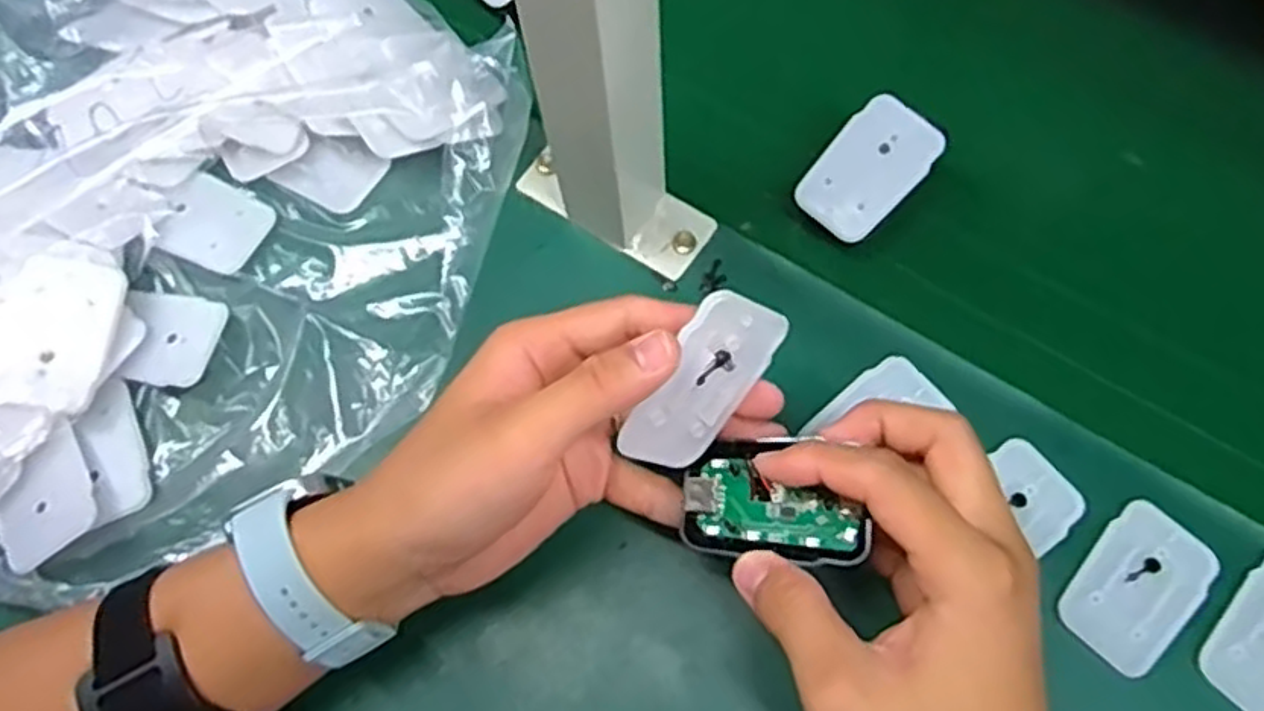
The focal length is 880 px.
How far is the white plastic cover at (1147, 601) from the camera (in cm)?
37.3
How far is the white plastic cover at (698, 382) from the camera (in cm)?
31.2
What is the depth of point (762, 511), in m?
0.32
